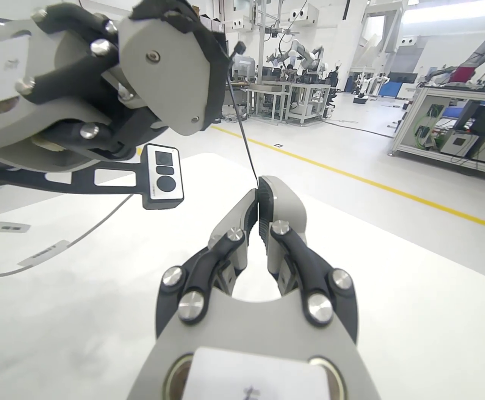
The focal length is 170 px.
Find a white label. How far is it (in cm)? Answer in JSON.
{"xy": [219, 374], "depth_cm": 4.1}
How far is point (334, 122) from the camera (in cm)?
400.8
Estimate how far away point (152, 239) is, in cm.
33.5
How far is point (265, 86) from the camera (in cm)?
352.5
